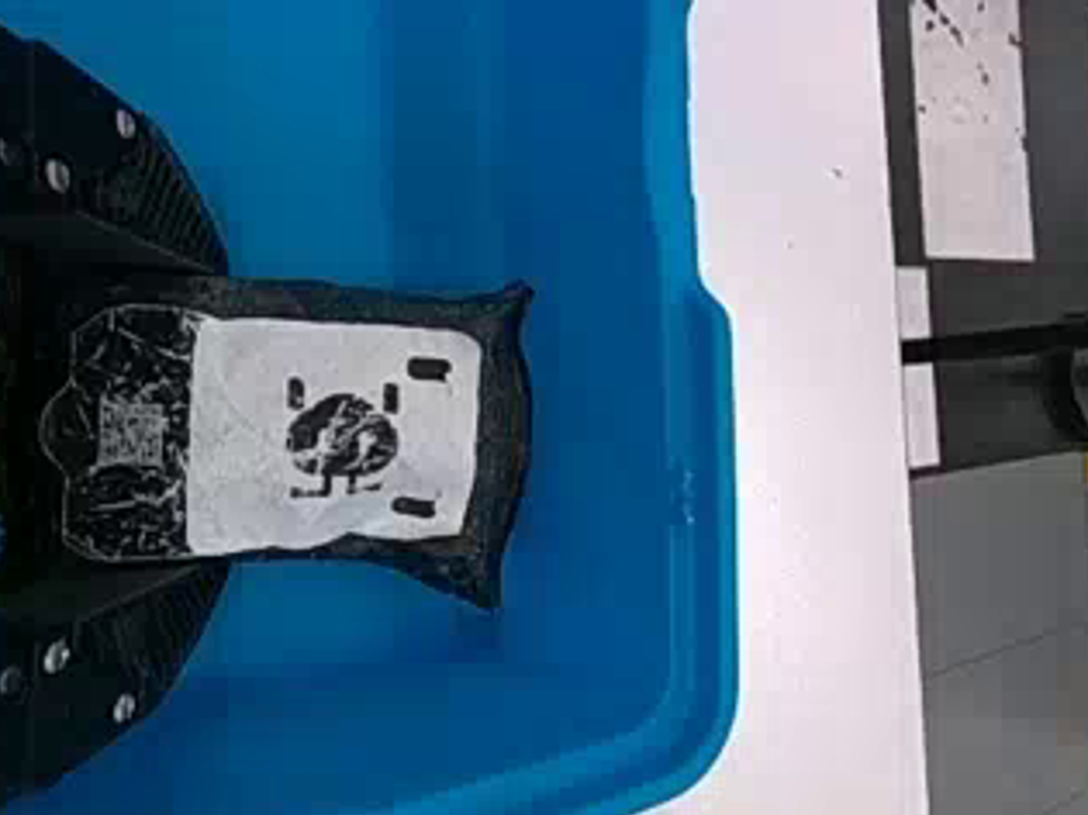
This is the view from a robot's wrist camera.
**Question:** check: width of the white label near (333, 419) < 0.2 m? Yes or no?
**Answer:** yes

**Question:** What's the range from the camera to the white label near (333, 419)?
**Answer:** 0.181 m

